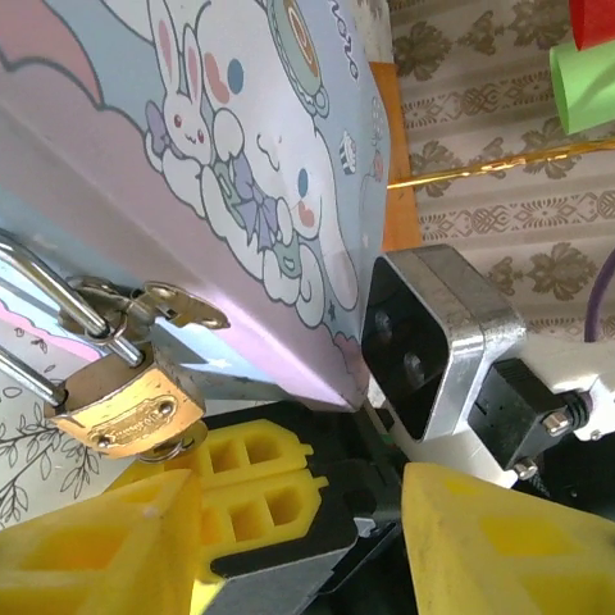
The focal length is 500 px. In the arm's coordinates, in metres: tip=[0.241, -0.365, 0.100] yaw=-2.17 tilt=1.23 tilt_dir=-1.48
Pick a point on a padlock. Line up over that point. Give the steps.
Padlock: pixel (130, 402)
Going straight down, the gripper lands at: (6, 470)
Offset right in the image ≈ -0.001 m
Offset up in the image ≈ 0.017 m
Image right, in the arm's axes = (cos(yaw), sin(yaw)) = (cos(-2.17), sin(-2.17)) = (-0.564, -0.826)
Image up, in the arm's axes = (-sin(yaw), cos(yaw)) = (0.826, -0.564)
Move = offset right × image right + offset up × image up = -0.001 × (-0.564, -0.826) + 0.017 × (0.826, -0.564) = (0.015, -0.009) m
Target = tip + move = (0.241, -0.365) + (0.015, -0.009) = (0.256, -0.374) m
Distance to move = √(0.015² + (-0.009)²) = 0.017 m
Lined up before moving (within 0.02 m)? 0.017 < 0.02, so yes
